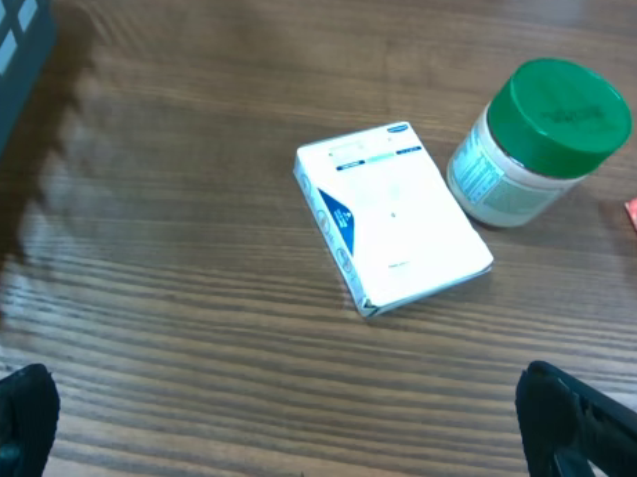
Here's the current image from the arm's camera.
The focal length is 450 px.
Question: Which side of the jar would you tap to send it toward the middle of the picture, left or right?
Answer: right

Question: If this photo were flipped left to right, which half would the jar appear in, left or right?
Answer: left

